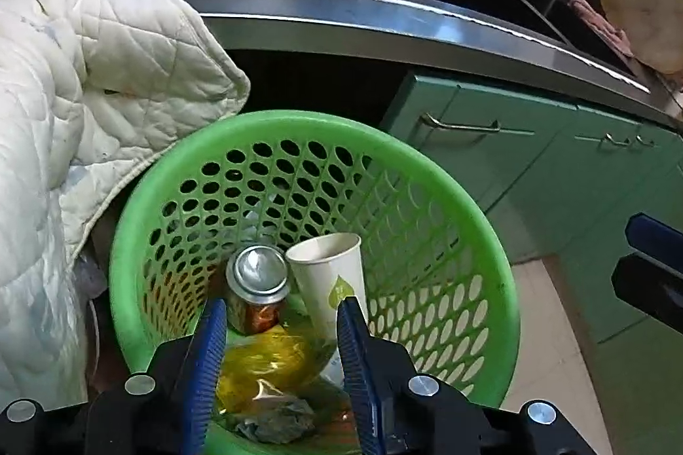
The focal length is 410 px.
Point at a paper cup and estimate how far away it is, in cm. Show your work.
Pixel: (327, 263)
Edge pixels: (301, 297), (362, 273)
Apparent span = √((362 − 301)² + (297 − 273)²) = 66 px
Real span ≈ 5.9 cm
Depth = focal length × real span / apparent span = 410 × 5.9 / 66 = 36.7 cm
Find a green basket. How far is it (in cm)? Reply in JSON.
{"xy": [276, 177], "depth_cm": 35.5}
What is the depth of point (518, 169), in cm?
58.5
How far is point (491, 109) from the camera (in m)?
0.438
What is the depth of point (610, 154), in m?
0.640
